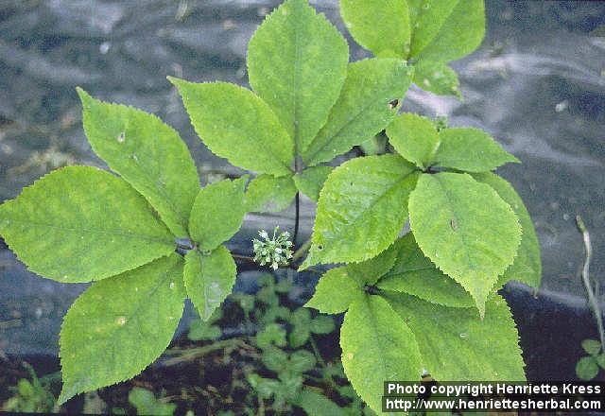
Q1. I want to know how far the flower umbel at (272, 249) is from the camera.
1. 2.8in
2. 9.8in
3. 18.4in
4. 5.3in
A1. 3.

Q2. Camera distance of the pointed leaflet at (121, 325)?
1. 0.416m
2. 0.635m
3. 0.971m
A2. 1.

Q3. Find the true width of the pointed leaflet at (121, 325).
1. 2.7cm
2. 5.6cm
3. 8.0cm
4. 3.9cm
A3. 2.

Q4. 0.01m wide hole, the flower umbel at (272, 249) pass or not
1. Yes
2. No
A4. 2.

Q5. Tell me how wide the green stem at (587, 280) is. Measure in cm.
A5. 0.5cm

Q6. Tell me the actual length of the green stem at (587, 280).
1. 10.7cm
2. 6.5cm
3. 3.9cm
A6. 1.

